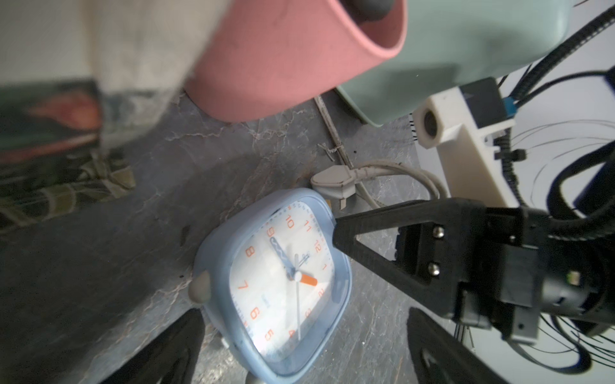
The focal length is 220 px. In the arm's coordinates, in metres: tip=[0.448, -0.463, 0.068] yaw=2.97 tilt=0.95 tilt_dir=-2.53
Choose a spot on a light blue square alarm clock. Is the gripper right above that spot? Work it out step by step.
Light blue square alarm clock: pixel (272, 283)
Spot straight below the gripper: (263, 298)
Error right in the picture ≈ 0.005 m
Error up in the picture ≈ 0.006 m
Picture right, in the arm's axes = (cos(yaw), sin(yaw)) = (cos(2.97), sin(2.97)) = (-0.985, 0.171)
Picture up, in the arm's axes = (-sin(yaw), cos(yaw)) = (-0.171, -0.985)
Move = error right * picture right + error up * picture up = 0.005 * (-0.985, 0.171) + 0.006 * (-0.171, -0.985) = (-0.006, -0.005) m
New position = tip + move = (0.448, -0.463) + (-0.006, -0.005) = (0.442, -0.468) m
Length of the move = sqrt((-0.006)^2 + (-0.005)^2) = 0.008 m
Lined up (within 0.02 m)? 0.008 < 0.02, so yes
